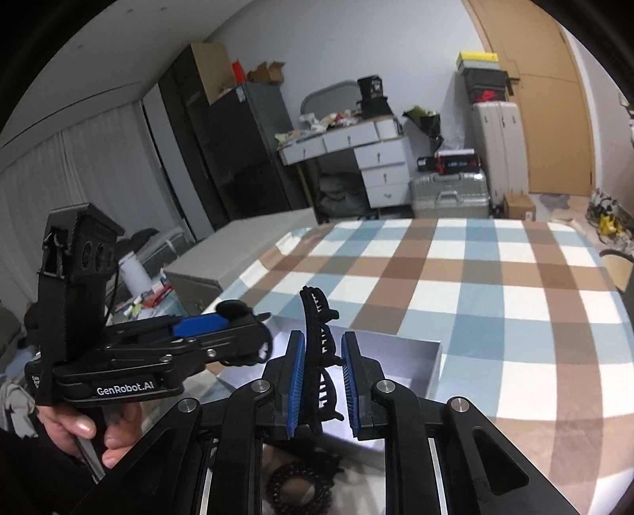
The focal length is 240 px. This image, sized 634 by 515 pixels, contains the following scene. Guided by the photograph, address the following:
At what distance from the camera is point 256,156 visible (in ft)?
6.079

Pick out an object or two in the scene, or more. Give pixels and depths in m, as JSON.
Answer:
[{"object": "slim black toothed hair clip", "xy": [319, 337], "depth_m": 0.129}, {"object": "box", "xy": [396, 357], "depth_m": 0.203}]

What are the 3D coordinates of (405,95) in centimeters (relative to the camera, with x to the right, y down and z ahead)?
(65.1, -142.8, 147.1)

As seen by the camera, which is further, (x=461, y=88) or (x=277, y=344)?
(x=461, y=88)

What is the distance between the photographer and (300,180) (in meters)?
2.075

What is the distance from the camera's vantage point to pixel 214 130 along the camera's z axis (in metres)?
1.853

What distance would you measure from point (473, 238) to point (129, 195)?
3693 mm

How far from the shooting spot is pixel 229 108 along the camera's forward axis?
1642 mm

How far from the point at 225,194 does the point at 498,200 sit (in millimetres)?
2496

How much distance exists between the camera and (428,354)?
18.0 centimetres

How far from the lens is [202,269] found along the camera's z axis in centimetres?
54.4

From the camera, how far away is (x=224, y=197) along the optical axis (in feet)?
7.915

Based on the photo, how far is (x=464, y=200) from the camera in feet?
3.804

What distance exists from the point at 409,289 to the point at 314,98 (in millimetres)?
2108

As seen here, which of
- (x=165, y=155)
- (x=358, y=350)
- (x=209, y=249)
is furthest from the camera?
(x=165, y=155)

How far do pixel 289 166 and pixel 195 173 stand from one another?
4.205 feet

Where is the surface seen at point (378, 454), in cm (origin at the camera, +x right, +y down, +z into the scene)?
(3.3, 10.8, 11.6)

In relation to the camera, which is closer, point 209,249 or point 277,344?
point 277,344
